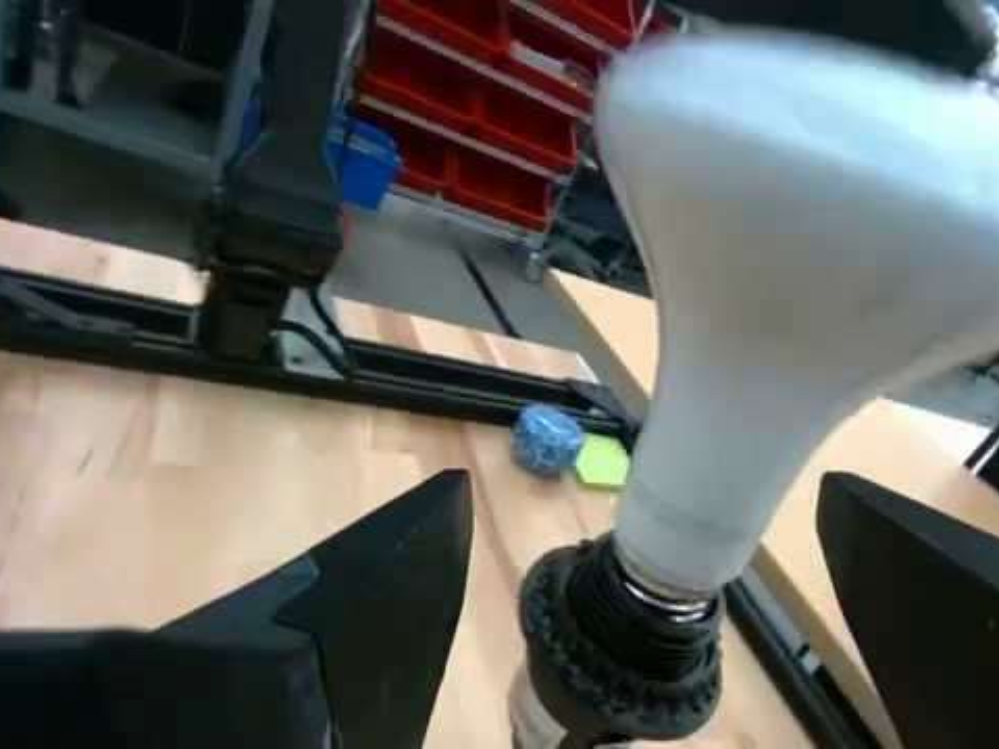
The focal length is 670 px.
(1) What's the left-right separation from the fingertips to the black socket at pixel x=608, y=623? I need it in centimeters.
Solution: left 0.5
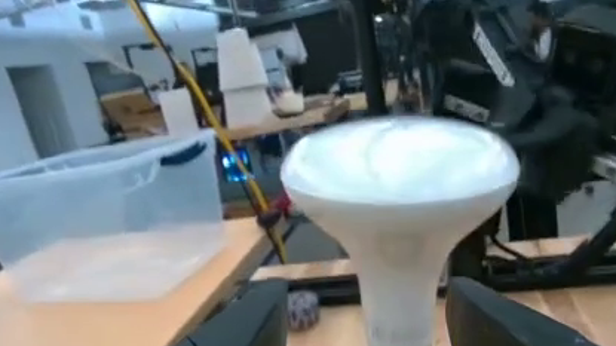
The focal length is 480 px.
(2) What's the left-right separation from the fingertips to the bulb at pixel x=400, y=211? I need it in centimeters.
Solution: right 1.4
